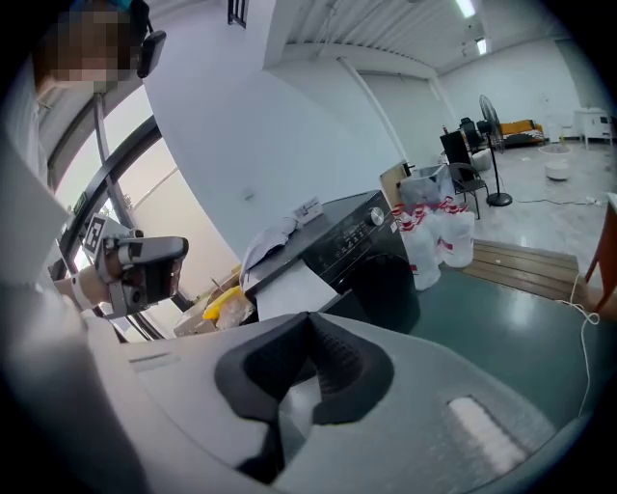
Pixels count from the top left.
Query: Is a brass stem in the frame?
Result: Nope.
